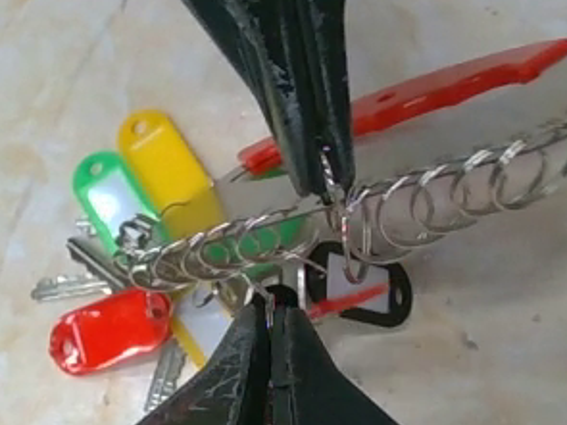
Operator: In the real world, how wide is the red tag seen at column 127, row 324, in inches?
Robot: 0.8
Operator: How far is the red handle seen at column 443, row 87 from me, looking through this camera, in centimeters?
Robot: 21.6
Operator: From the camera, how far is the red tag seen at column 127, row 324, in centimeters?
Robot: 24.9
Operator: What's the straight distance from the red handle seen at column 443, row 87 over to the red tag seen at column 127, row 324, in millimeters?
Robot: 126
